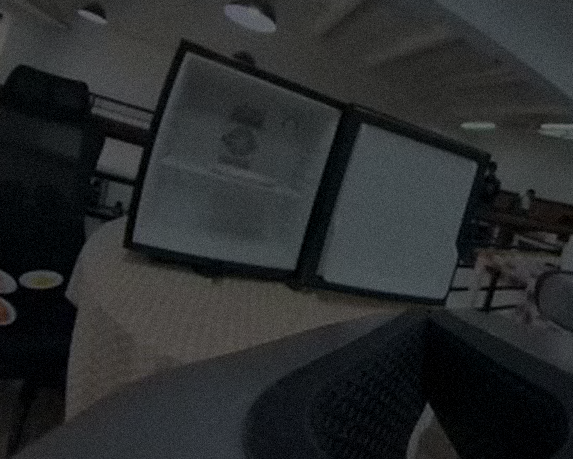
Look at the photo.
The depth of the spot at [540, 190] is 13.7 feet.
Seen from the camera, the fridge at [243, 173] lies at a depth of 2.8 feet.
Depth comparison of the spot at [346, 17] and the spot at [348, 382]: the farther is the spot at [346, 17].
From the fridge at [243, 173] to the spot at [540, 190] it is 17.8 feet.
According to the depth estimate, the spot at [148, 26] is 13.8 feet from the camera.
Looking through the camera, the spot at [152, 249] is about 2.5 feet away.
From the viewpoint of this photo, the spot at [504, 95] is 12.7 feet away.
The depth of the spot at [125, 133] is 4.9 feet.
